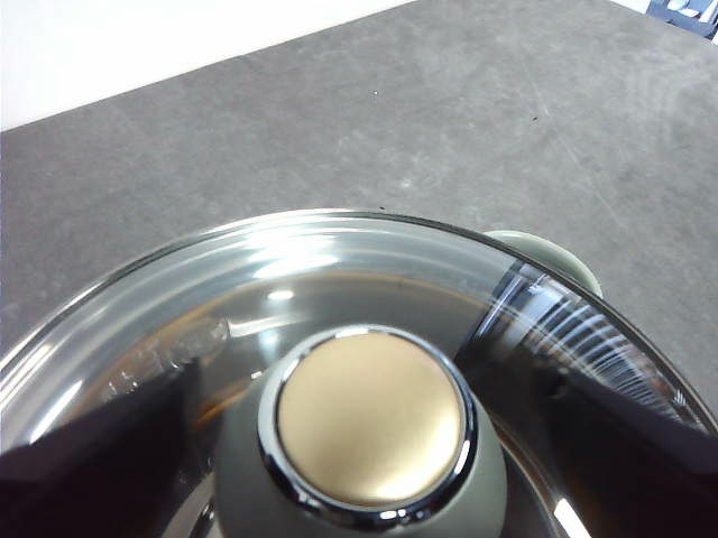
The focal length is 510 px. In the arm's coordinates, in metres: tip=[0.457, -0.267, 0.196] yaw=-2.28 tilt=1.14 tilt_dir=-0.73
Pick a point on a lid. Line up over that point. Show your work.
Lid: at (338, 337)
Going straight down, the gripper lands at: (366, 372)
Gap right in the picture: about -0.007 m
Gap up in the picture: about -0.001 m
Picture right, in the arm's axes = (cos(yaw), sin(yaw)) = (cos(-2.28), sin(-2.28)) = (-0.651, -0.759)
Picture up, in the arm's axes = (-sin(yaw), cos(yaw)) = (0.759, -0.651)
Move = gap right * picture right + gap up * picture up = -0.007 * (-0.651, -0.759) + (-0.001) * (0.759, -0.651) = (0.004, 0.006) m
Goal = tip + move = (0.457, -0.267) + (0.004, 0.006) = (0.461, -0.261) m
Distance to move = sqrt(0.004^2 + 0.006^2) = 0.007 m
Lined up before moving (within 0.02 m)? 0.007 < 0.02, so yes
